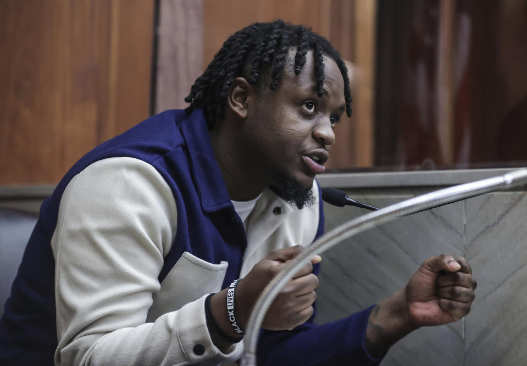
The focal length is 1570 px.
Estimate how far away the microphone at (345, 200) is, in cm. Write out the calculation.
Edges: (320, 190), (378, 209)
True size across the view ≈ 7.8 cm
Size in pixels = √((378 - 320)² + (209 - 190)²) = 61 px
Distance from the camera = focal length × true size / size in pixels = 1570 × 7.8 / 61 = 200.8 cm
